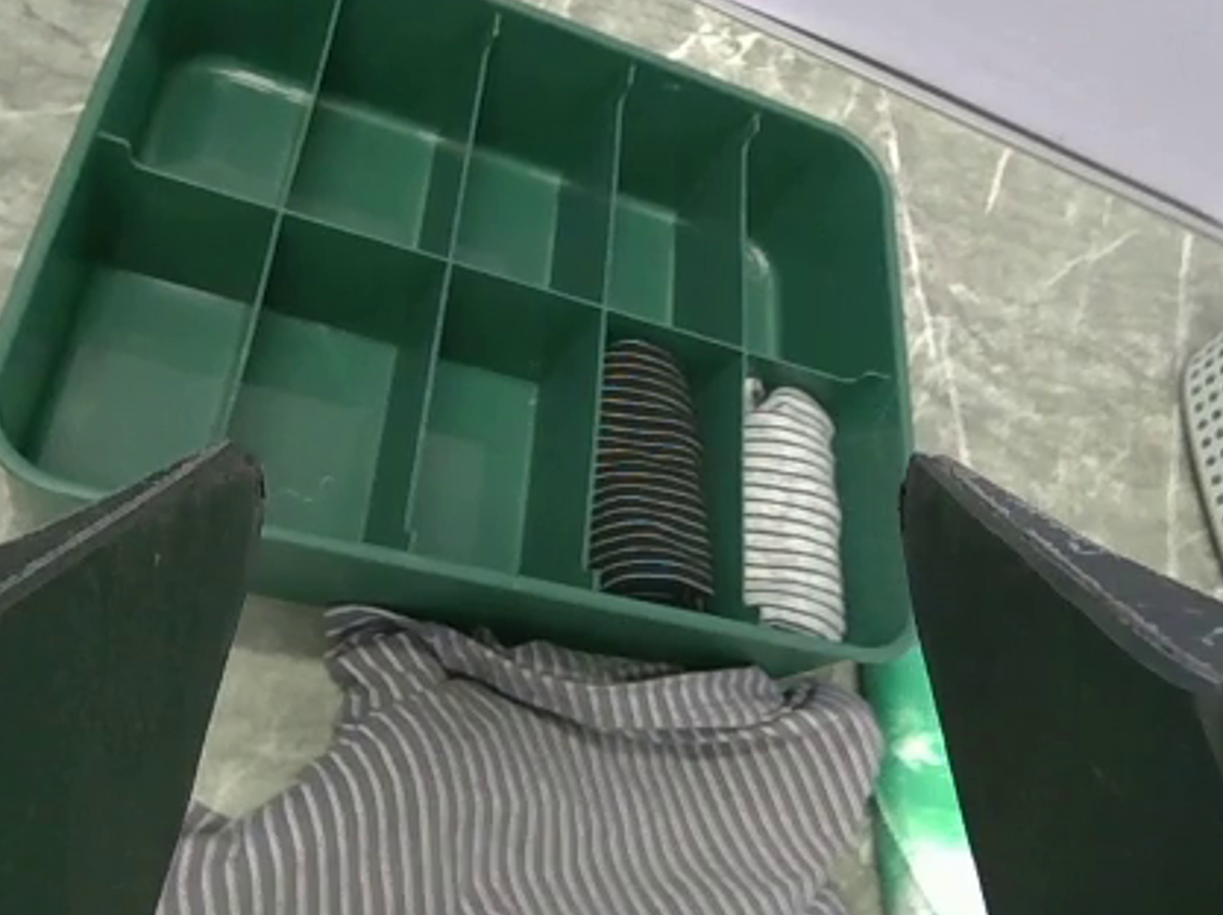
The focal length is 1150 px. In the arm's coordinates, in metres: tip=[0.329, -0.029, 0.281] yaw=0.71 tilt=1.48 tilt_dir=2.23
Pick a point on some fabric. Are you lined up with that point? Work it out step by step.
Fabric: at (793, 514)
Spot straight below the gripper: (233, 817)
Error right in the picture ≈ 0.172 m
Error up in the picture ≈ 0.113 m
Picture right, in the arm's axes = (cos(yaw), sin(yaw)) = (cos(0.71), sin(0.71)) = (0.758, 0.652)
Picture up, in the arm's axes = (-sin(yaw), cos(yaw)) = (-0.652, 0.758)
Move = error right · picture right + error up · picture up = 0.172 · (0.758, 0.652) + 0.113 · (-0.652, 0.758) = (0.057, 0.198) m
Target = tip + move = (0.329, -0.029) + (0.057, 0.198) = (0.386, 0.169) m
Length of the move = √(0.057² + 0.198²) = 0.206 m
Lined up (within 0.02 m)? 0.206 ≥ 0.02, so no
